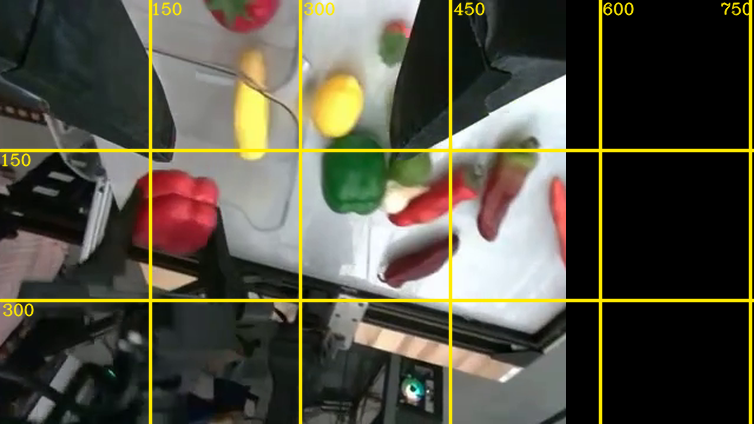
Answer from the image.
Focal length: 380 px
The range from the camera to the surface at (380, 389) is 207 cm.
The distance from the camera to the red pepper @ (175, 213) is 30 cm.
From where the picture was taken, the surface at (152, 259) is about 73 cm away.
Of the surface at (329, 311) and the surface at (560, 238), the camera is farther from the surface at (329, 311).
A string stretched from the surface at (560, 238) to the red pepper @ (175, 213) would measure 43 cm.
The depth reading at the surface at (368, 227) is 53 cm.
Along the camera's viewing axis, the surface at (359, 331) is 74 cm out.
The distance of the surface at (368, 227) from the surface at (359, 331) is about 30 cm.
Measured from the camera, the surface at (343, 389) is 267 cm away.
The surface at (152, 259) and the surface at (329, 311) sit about 34 cm from each other.
